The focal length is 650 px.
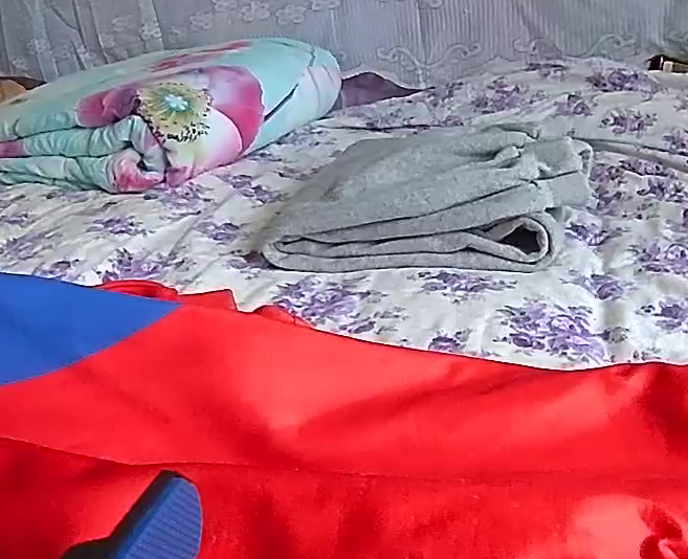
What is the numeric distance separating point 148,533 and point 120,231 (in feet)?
1.622

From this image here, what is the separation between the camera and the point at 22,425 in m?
0.229

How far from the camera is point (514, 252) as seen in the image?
46.0cm

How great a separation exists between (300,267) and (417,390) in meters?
0.226

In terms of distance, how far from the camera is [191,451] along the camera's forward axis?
24.8 centimetres

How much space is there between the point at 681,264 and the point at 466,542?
370mm

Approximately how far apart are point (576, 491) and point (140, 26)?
1.117 m

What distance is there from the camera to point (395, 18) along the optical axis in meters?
0.934

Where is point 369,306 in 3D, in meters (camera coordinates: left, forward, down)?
(-0.016, 0.421, 0.017)

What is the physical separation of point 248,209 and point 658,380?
439mm

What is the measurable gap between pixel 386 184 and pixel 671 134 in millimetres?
413

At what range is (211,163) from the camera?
0.712m

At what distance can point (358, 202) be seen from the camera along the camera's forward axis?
475mm

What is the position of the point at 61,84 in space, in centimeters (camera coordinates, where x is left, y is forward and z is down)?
(42.8, 86.0, -28.3)

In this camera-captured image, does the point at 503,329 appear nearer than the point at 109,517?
No

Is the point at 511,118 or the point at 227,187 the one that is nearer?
the point at 227,187

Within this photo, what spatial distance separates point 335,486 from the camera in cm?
19.6

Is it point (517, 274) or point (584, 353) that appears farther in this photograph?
point (517, 274)

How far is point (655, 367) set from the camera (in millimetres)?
277

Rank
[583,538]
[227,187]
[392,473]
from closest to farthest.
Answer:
[583,538] → [392,473] → [227,187]

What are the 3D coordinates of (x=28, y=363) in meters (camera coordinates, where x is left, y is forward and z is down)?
(0.136, 0.249, 0.034)

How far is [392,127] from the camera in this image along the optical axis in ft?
2.841

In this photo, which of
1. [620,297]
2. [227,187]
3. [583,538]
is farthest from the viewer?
[227,187]
